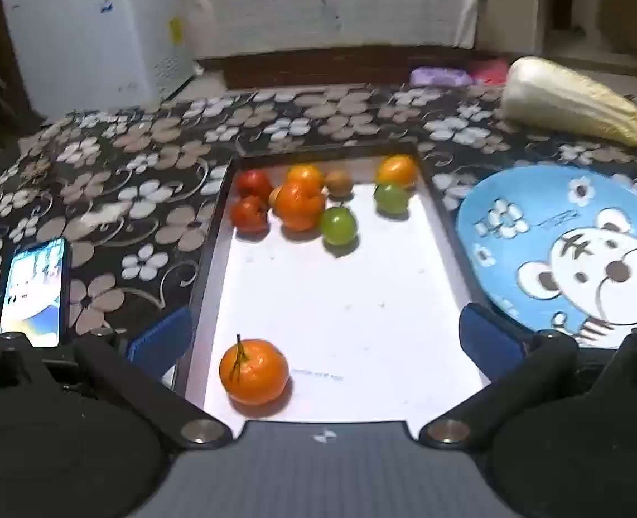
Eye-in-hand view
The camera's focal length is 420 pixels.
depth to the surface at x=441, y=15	59 inches.
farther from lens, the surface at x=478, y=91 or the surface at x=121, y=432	The surface at x=478, y=91.
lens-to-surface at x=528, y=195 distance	13 inches.
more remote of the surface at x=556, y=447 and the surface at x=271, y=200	The surface at x=271, y=200.
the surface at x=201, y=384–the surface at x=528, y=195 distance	12 inches.
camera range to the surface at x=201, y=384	9 inches.
